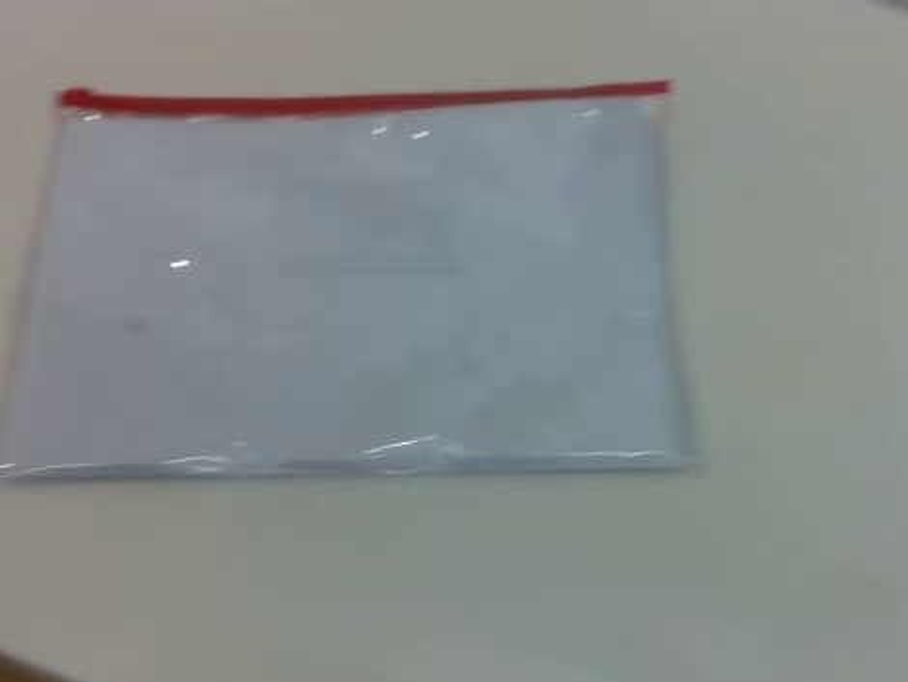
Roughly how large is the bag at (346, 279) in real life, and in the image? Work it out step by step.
Physical size ~ 31.8 cm
Opposite edges: (24, 286), (667, 274)
Apparent size = sqrt((667 - 24)**2 + (286 - 274)**2) = 643 px
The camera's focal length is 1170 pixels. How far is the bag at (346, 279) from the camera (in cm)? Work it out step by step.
Distance = focal length * physical size / apparent size = 1170 * 31.8 / 643 = 57.9 cm
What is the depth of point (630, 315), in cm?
60.0
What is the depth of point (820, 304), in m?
0.615
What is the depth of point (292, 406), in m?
0.556
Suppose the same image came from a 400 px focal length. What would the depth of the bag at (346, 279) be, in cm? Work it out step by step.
Distance = focal length * physical size / apparent size = 400 * 31.8 / 643 = 19.8 cm
